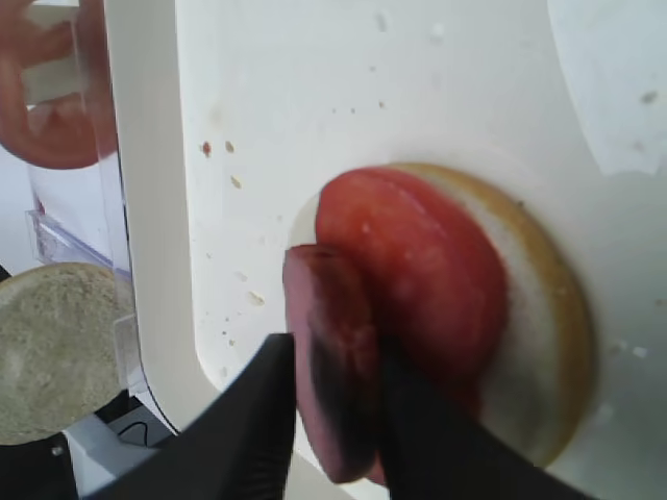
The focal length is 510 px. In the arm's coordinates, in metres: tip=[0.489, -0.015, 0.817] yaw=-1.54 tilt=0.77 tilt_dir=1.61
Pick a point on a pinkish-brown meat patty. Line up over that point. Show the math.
Pinkish-brown meat patty: pixel (334, 354)
Spot straight below the gripper: (335, 374)
Error right in the picture ≈ 0.007 m
Error up in the picture ≈ 0.013 m
Picture right, in the arm's axes = (cos(yaw), sin(yaw)) = (cos(-1.54), sin(-1.54)) = (0.031, -1.000)
Picture up, in the arm's axes = (-sin(yaw), cos(yaw)) = (1.000, 0.031)
Move = error right × picture right + error up × picture up = 0.007 × (0.031, -1.000) + 0.013 × (1.000, 0.031) = (0.013, -0.007) m
Goal = tip + move = (0.489, -0.015) + (0.013, -0.007) = (0.502, -0.022) m
Distance to move = √(0.013² + (-0.007)²) = 0.015 m
Lined up before the move (within 0.02 m)? 0.015 < 0.02, so yes
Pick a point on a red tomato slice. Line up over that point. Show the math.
Red tomato slice: pixel (417, 260)
Spot straight below the gripper: (335, 374)
Error right in the picture ≈ 0.009 m
Error up in the picture ≈ 0.026 m
Picture right, in the arm's axes = (cos(yaw), sin(yaw)) = (cos(-1.54), sin(-1.54)) = (0.031, -1.000)
Picture up, in the arm's axes = (-sin(yaw), cos(yaw)) = (1.000, 0.031)
Move = error right × picture right + error up × picture up = 0.009 × (0.031, -1.000) + 0.026 × (1.000, 0.031) = (0.026, -0.008) m
Goal = tip + move = (0.489, -0.015) + (0.026, -0.008) = (0.515, -0.023) m
Distance to move = √(0.026² + (-0.008)²) = 0.027 m
Lined up before the move (within 0.02 m)? 0.027 ≥ 0.02, so no
